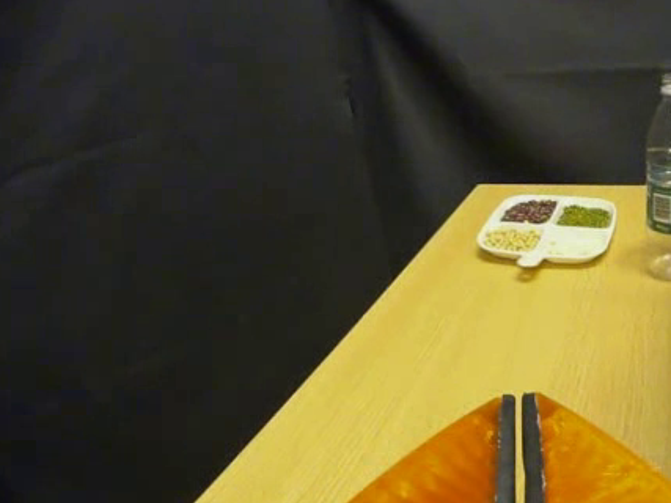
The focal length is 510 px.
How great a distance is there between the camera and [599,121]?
0.65 metres

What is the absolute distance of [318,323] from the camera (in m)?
0.89

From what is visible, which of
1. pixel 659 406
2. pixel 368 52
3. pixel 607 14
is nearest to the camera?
pixel 659 406

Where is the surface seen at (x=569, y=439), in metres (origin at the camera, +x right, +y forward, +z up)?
(0.053, 0.108, -0.055)

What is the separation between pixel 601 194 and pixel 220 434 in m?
0.77

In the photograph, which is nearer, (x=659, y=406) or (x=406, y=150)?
(x=659, y=406)

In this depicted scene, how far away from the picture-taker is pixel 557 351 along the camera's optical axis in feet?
1.21

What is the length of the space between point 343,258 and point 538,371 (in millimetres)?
550

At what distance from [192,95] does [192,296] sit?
32.6 centimetres

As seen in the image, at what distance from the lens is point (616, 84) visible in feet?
2.02

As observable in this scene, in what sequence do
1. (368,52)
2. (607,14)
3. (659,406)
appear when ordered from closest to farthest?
(659,406) < (607,14) < (368,52)

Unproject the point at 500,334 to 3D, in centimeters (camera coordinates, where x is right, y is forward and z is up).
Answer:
(13.6, 40.9, -8.2)

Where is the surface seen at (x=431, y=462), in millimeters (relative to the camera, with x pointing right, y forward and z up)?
(18, 111, -58)

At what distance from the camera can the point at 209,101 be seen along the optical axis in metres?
0.69

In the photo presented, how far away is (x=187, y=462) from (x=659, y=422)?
78.0 centimetres

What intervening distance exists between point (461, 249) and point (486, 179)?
0.29 metres

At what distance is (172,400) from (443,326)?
54.2cm

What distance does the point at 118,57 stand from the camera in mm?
599

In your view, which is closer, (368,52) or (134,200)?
(134,200)

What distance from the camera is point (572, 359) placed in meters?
0.35

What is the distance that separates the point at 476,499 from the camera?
93 mm

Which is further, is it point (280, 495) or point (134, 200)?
point (134, 200)

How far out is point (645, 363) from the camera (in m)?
0.32
